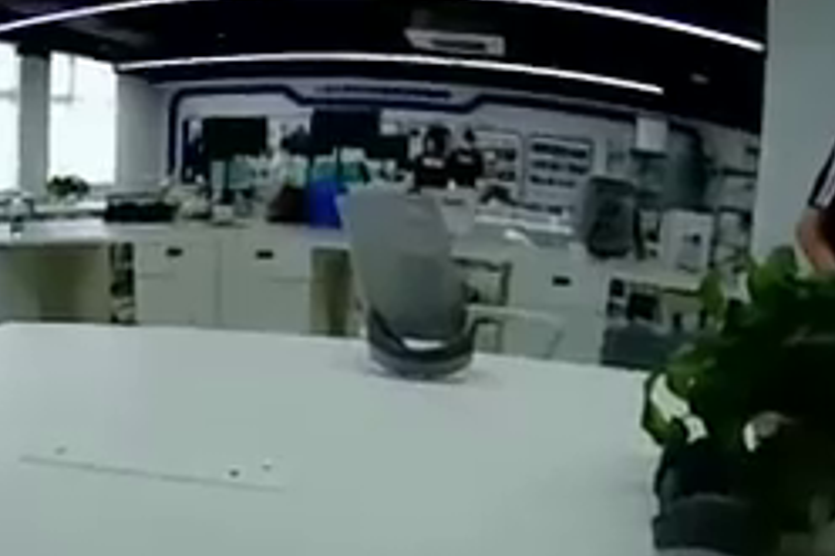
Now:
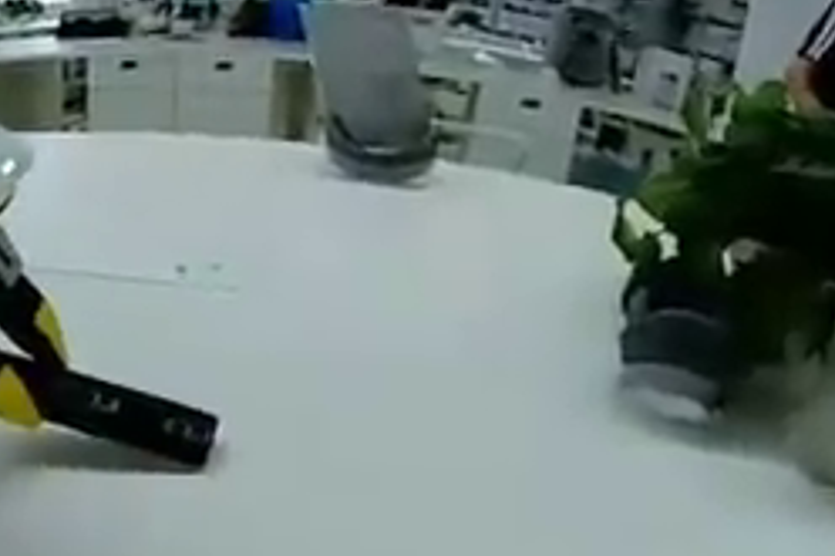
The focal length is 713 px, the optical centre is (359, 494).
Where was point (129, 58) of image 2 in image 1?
[174, 245]
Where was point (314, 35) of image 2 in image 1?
[350, 223]
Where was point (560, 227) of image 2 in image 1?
[592, 411]
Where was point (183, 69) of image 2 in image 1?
[225, 257]
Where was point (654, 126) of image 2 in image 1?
[681, 290]
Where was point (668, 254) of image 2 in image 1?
[695, 436]
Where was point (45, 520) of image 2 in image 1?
out of view
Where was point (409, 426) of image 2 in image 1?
out of view
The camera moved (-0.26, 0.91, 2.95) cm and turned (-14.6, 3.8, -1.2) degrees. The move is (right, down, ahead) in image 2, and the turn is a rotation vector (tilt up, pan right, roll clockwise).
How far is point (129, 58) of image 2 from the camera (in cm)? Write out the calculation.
In image 1: (174, 245)
Lens distortion: too large to triangulate
Depth ≈ 229.4 cm
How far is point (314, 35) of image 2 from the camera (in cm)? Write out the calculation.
In image 1: (350, 223)
Lens distortion: too large to triangulate
Depth ≈ 136.3 cm
